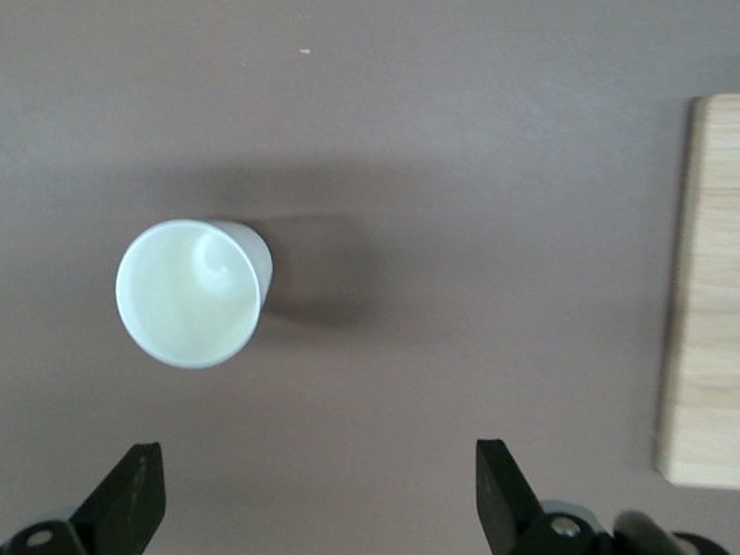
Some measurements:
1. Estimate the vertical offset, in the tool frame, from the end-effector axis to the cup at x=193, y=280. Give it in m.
0.024m up
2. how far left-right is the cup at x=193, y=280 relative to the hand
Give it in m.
0.090m to the left
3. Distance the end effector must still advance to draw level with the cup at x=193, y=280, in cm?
17.9cm
